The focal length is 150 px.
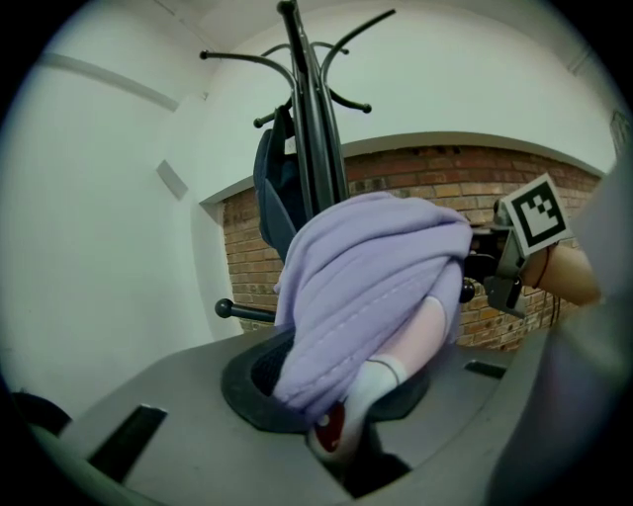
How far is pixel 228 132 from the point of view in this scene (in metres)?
0.57

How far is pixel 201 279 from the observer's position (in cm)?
66.7

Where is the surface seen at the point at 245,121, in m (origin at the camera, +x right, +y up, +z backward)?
(-0.344, 0.618, -0.532)

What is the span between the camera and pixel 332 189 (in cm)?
15.9

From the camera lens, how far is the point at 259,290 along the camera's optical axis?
74.7cm

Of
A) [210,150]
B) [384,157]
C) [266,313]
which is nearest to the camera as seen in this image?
[266,313]

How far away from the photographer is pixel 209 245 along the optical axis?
730 mm

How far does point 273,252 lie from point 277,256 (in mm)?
30

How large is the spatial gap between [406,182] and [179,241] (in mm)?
1119

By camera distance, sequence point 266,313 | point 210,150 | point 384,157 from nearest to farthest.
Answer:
point 266,313, point 384,157, point 210,150

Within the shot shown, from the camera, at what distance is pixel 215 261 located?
2.477ft

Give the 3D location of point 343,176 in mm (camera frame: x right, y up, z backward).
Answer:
(29, 85, -159)

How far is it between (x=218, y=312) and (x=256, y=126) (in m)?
0.33

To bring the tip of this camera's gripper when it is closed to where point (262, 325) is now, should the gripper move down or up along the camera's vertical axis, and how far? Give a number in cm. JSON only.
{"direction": "down", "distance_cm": 37.0}

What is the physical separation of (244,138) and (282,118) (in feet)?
1.80

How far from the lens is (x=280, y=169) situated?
0.17 metres

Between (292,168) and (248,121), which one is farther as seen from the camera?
(248,121)

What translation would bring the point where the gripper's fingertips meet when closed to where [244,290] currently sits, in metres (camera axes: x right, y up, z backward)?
(-0.426, -0.171, -0.676)

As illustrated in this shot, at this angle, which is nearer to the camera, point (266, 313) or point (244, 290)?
point (266, 313)

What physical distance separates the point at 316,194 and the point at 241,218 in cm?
74.0

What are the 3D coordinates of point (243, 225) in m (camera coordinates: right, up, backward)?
(-0.405, 0.137, -0.757)

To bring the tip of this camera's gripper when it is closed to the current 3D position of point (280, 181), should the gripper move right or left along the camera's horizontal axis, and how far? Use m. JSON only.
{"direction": "left", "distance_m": 0.053}

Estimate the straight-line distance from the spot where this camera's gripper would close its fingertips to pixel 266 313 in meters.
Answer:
0.08

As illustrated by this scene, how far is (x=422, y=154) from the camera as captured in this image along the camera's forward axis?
0.46 metres

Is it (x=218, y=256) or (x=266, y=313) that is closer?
(x=266, y=313)

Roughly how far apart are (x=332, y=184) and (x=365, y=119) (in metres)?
0.45

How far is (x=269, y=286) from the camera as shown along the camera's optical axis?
2.371ft
